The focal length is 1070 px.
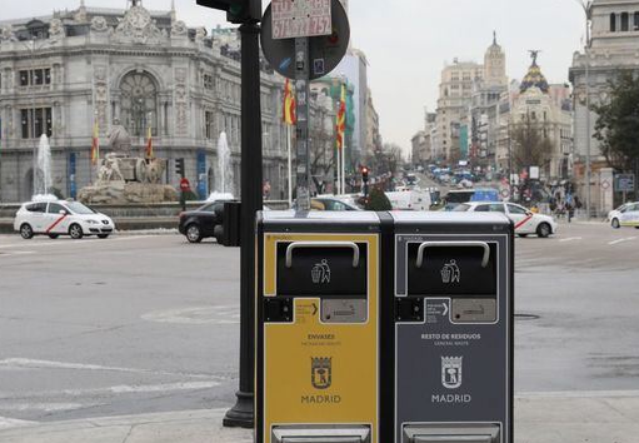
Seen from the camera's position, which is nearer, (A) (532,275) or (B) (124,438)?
(B) (124,438)

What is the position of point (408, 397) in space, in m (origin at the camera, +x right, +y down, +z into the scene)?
(0.52, 1.03, 6.28)

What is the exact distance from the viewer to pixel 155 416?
8077 millimetres

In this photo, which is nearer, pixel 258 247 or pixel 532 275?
pixel 258 247

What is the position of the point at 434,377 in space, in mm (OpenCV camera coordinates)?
(675, 913, 6275)

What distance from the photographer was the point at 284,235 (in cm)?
615

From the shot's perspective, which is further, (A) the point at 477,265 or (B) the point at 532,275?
(B) the point at 532,275

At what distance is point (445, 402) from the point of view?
628 cm

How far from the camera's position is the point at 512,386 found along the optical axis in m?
6.34

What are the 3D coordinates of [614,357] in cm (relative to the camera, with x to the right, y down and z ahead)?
(316, 145, 1141)

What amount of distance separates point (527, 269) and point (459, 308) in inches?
753

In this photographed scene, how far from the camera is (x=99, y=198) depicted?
56767mm

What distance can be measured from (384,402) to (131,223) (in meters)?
47.0

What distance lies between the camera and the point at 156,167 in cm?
6300

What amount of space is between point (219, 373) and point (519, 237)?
34705 mm

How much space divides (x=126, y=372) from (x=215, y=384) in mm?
1259

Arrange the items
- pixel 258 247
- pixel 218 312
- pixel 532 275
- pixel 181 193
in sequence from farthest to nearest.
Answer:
pixel 181 193 → pixel 532 275 → pixel 218 312 → pixel 258 247

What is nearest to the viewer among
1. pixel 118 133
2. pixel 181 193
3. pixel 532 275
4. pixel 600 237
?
pixel 532 275

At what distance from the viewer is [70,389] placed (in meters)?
9.97

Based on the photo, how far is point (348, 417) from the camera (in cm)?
627

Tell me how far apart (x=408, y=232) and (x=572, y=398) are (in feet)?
10.1

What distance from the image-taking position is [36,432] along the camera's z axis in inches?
297

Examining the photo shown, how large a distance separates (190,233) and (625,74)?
48365mm
